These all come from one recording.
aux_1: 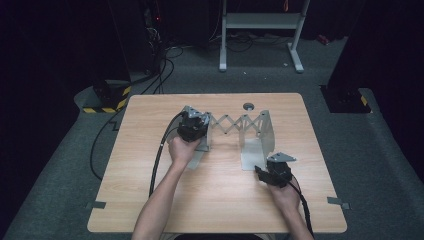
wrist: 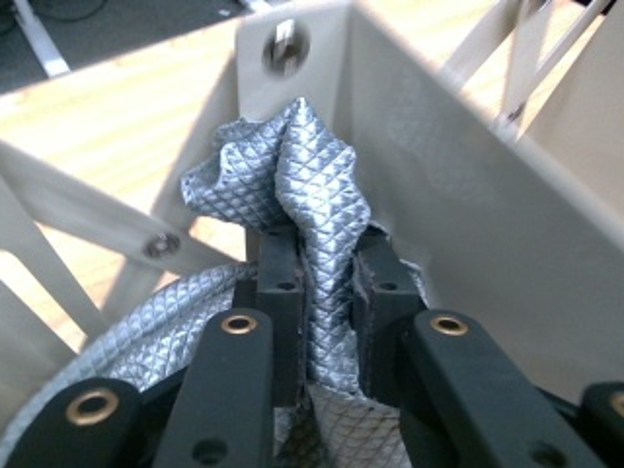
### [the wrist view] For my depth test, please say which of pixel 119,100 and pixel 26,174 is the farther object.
pixel 119,100

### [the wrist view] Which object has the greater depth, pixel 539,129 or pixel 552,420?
pixel 539,129

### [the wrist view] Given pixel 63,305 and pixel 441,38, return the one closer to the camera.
pixel 63,305

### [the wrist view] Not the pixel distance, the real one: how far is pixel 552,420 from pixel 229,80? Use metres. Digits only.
0.075

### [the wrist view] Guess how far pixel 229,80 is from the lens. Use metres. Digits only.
0.081

